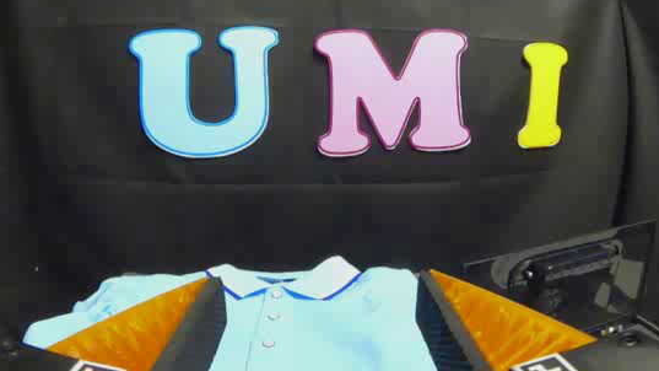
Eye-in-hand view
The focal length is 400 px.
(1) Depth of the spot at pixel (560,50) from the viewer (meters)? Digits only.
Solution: 0.907
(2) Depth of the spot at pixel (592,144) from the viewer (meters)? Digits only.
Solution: 0.970
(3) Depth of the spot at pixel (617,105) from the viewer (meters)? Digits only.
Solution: 0.958
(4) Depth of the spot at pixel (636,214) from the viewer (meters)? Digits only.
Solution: 0.980
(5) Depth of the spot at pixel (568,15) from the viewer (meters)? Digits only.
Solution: 0.891
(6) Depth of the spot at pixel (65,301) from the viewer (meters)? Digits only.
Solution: 0.858
